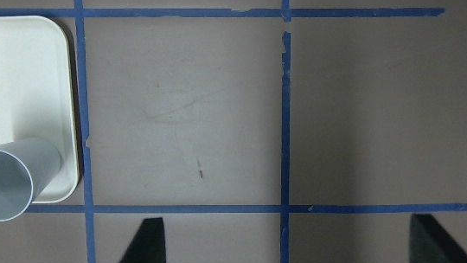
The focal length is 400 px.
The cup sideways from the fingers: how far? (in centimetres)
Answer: 29.5 to the left
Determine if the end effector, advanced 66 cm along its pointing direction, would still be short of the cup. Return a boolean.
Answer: false
